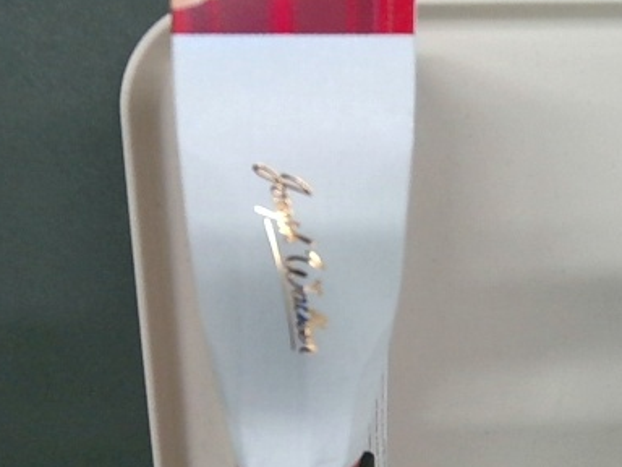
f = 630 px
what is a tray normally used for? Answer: holding or carrying things
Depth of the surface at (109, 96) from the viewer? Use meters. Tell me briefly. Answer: Roughly 0.210 metres from the viewpoint.
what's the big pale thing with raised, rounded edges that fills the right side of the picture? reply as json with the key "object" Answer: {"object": "tray"}
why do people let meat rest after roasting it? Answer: resting helps the meat hold on to its juices when it's cut.
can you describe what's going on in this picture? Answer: a white and red package with shiny gold, signature-style writing is seen up close. it's over a light-colored tray with rounded corners, and there's a dark green surface off to the left.
